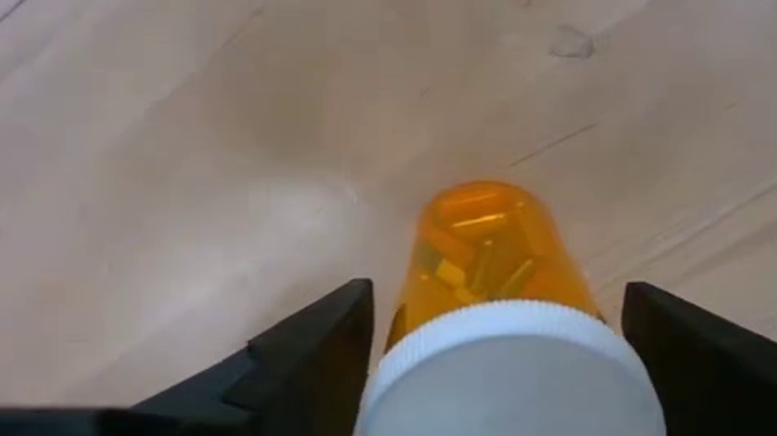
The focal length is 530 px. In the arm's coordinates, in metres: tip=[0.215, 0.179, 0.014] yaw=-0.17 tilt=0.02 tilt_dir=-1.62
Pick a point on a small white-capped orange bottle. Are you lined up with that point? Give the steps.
Small white-capped orange bottle: pixel (497, 343)
Where the gripper would land: (509, 307)
Gap right in the picture ≈ -0.006 m
Gap up in the picture ≈ 0.016 m (as if seen from straight overhead; perspective puts the point's pixel below the landing spot)
Picture right, in the arm's axes = (cos(yaw), sin(yaw)) = (cos(-0.17), sin(-0.17)) = (0.986, -0.169)
Picture up, in the arm's axes = (-sin(yaw), cos(yaw)) = (0.169, 0.986)
Move = gap right × picture right + gap up × picture up = -0.006 × (0.986, -0.169) + 0.016 × (0.169, 0.986) = (-0.003, 0.017) m
New position = tip + move = (0.215, 0.179) + (-0.003, 0.017) = (0.212, 0.196) m
Length of the move = √((-0.003)² + 0.017²) = 0.017 m
Lined up (within 0.02 m)? 0.017 < 0.02, so yes
